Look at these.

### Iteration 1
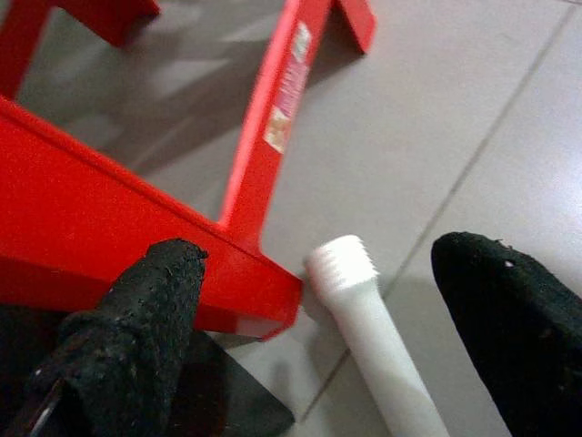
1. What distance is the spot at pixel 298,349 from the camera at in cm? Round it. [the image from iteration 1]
37 cm.
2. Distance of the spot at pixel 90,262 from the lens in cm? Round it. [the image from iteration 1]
15 cm.

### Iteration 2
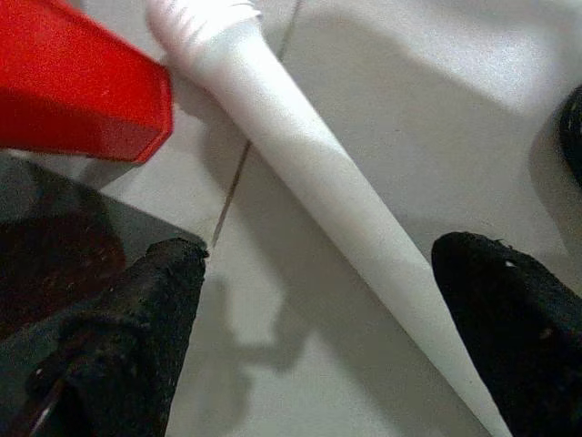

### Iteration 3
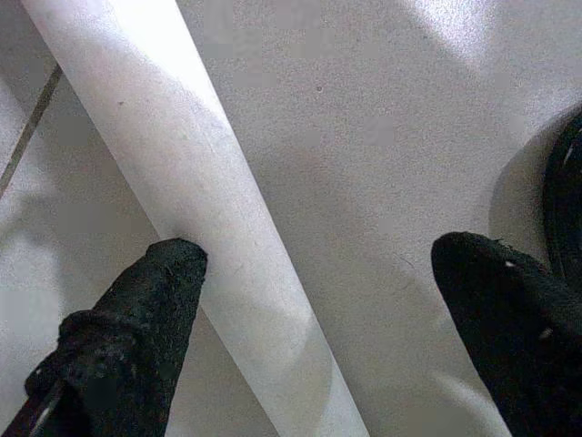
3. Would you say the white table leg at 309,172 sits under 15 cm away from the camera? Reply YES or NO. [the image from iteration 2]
NO
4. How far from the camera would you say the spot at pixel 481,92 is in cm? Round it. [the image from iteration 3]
I'd say 13 cm.
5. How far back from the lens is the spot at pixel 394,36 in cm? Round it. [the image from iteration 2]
Approximately 25 cm.
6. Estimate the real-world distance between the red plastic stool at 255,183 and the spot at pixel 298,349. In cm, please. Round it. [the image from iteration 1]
That's roughly 19 cm.
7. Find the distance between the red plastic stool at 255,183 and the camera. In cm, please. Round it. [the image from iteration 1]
Estimated at 27 cm.
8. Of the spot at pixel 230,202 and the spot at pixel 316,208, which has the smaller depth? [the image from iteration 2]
The spot at pixel 316,208 is closest.
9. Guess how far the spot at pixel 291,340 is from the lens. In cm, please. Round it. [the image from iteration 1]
Somewhere near 37 cm.
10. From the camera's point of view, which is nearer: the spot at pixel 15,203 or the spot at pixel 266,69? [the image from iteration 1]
Closer: the spot at pixel 15,203
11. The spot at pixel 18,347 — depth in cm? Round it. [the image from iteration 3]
Its depth is about 17 cm.
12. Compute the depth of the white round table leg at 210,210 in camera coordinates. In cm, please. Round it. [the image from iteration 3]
About 10 cm.
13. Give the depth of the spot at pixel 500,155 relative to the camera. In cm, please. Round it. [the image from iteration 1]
I'd estimate 33 cm.
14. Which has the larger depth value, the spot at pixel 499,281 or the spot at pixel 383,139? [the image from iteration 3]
The more distant is the spot at pixel 383,139.
